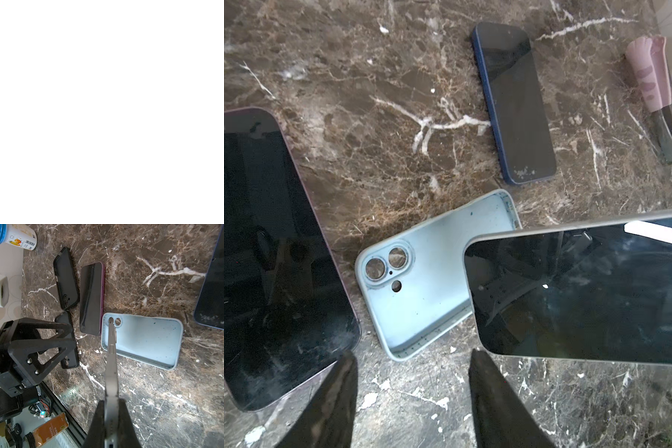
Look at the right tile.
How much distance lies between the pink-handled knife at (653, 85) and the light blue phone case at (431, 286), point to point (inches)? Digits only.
17.1
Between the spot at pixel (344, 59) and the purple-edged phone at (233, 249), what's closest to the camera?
purple-edged phone at (233, 249)
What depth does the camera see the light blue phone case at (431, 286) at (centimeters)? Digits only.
18.9
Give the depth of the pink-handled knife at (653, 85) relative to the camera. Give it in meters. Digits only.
0.401
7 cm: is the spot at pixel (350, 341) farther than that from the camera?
Yes.
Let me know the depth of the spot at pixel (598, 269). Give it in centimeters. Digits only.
13.3
